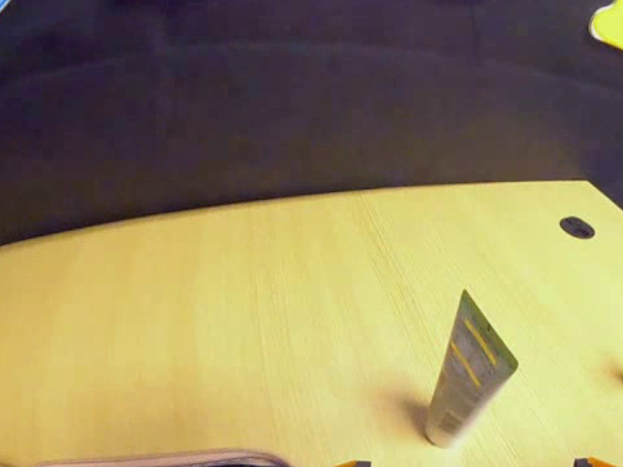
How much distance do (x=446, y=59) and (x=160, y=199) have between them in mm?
369

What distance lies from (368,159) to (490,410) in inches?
13.81

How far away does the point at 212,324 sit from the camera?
0.393m

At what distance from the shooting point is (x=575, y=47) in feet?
1.248

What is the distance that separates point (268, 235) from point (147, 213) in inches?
6.51

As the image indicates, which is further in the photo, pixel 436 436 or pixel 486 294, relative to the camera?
pixel 486 294

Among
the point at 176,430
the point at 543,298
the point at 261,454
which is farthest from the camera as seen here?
the point at 543,298

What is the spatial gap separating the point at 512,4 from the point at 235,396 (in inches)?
19.88

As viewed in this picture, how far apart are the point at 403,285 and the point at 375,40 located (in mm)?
293

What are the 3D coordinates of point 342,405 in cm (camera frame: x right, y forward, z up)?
(1.7, 31.5, -15.9)

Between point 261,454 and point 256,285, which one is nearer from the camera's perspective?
point 261,454

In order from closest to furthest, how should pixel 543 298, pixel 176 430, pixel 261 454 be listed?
1. pixel 261 454
2. pixel 176 430
3. pixel 543 298

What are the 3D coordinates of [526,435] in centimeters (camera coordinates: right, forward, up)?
(16.7, 27.0, -19.3)

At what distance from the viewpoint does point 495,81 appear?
0.418 m

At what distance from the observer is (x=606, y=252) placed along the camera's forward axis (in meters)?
0.471

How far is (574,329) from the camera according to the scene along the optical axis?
0.366 m

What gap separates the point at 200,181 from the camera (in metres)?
0.478

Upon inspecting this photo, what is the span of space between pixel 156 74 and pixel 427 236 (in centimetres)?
38.2

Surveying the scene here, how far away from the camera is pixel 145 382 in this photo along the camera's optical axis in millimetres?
341

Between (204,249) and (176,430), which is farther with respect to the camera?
(204,249)

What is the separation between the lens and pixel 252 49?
1.200ft

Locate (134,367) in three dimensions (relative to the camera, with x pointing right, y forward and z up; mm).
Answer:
(-181, 355, -130)

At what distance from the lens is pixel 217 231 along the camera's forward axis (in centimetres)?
50.2
